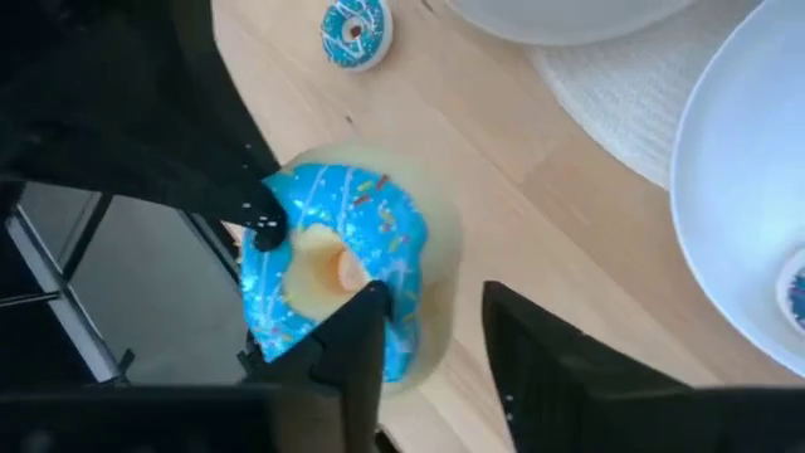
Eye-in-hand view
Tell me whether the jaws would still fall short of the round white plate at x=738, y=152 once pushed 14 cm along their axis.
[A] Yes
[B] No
B
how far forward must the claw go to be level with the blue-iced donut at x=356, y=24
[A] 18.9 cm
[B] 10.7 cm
A
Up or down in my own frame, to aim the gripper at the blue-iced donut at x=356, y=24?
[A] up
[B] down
A
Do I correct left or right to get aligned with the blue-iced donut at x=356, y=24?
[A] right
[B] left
B
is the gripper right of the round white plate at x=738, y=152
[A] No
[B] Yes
A
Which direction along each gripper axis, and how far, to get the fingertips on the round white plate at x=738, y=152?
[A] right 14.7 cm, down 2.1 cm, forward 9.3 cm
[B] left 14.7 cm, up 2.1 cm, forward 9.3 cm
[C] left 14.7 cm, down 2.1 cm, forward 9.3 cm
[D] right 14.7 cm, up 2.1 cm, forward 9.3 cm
D
